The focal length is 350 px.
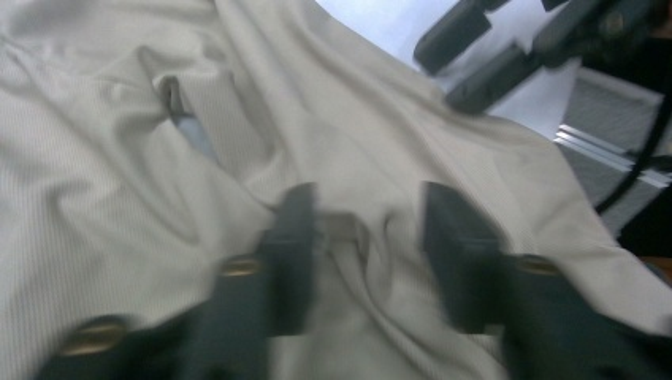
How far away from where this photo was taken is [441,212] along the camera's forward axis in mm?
88

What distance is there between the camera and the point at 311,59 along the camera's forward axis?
7.30 inches

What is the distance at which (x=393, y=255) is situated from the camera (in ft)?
0.403

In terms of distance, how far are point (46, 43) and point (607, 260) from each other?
276mm

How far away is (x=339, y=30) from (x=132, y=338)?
19.2 centimetres

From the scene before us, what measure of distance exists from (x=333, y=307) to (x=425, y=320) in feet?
0.092

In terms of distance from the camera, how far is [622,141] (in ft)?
3.878

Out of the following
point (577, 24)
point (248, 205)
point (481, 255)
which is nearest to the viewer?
point (481, 255)

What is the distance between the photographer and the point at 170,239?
0.107 m

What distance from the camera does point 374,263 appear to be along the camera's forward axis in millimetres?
117

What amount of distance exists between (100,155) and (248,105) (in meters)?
0.065

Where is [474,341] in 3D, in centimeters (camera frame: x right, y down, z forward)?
(4.1, 4.5, 10.1)

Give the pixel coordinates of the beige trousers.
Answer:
[119, 197]

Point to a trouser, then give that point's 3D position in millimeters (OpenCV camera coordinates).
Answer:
(381, 135), at (21, -26, 164)

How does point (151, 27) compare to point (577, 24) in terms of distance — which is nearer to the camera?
point (577, 24)

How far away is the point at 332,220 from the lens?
126mm

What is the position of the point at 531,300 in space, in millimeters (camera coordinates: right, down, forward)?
(35, 20, 61)

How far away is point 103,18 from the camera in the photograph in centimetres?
19.3

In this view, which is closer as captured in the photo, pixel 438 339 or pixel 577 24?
pixel 438 339
